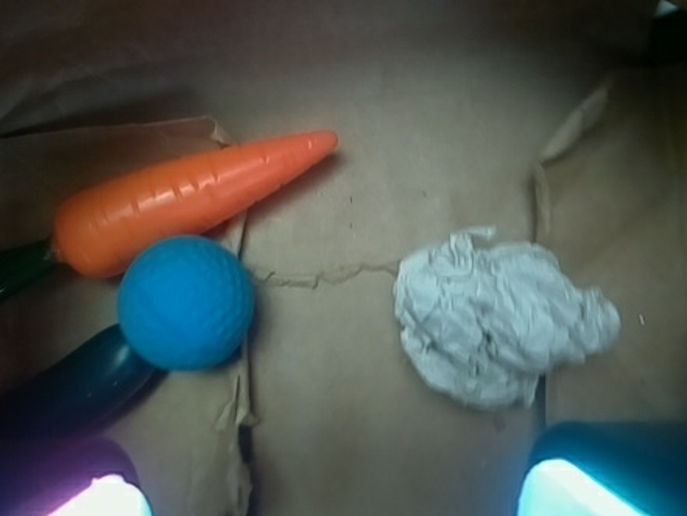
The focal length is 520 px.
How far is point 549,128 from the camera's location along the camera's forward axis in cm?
17.8

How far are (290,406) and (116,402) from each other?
5.7 cm

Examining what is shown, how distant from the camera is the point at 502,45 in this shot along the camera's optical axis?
0.578ft

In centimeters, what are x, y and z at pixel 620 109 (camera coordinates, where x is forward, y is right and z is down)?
(17.0, 9.0, -4.8)

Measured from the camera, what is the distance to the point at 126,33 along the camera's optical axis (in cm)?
15.8

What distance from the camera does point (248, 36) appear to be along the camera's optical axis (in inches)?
6.65

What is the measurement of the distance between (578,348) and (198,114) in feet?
0.46

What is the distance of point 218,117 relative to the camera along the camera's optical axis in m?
0.18

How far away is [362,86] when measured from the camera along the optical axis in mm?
178

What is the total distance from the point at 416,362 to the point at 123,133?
121mm

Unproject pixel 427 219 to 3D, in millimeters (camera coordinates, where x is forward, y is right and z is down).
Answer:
(178, 29, -13)

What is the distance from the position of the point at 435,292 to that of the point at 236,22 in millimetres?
105

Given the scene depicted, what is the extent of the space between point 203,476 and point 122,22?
145 mm

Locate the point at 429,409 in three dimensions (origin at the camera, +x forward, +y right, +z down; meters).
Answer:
(0.174, 0.029, 0.051)

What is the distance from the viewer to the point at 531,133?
0.584 ft

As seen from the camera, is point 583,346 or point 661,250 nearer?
point 583,346

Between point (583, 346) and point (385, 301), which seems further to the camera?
point (385, 301)

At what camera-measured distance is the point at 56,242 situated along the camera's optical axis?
0.507 feet

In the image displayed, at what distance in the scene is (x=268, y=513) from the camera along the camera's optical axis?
0.17 metres

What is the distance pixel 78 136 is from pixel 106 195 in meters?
0.04
